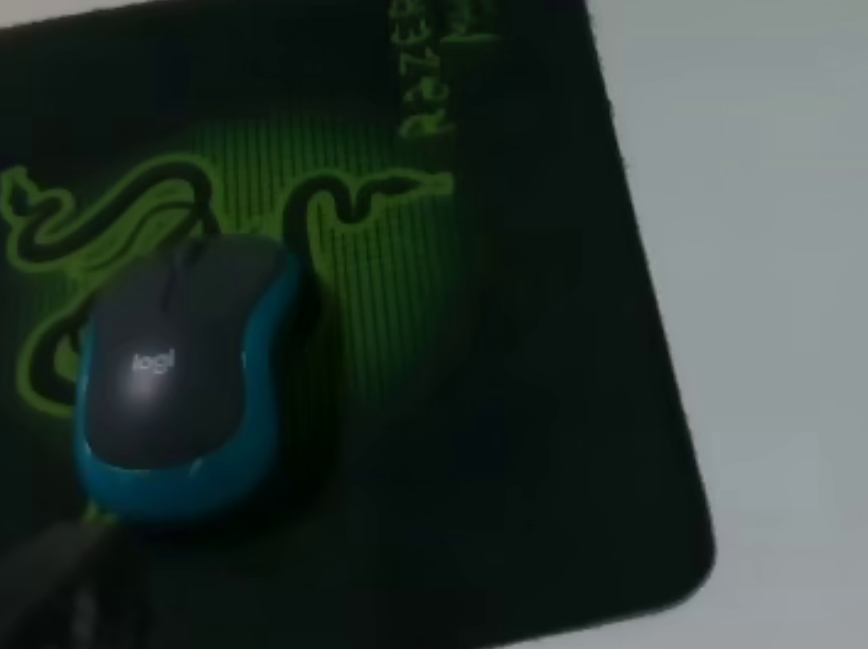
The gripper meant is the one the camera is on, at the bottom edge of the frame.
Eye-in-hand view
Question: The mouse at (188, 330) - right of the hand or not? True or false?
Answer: false

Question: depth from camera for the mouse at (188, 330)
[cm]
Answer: ~40.2 cm

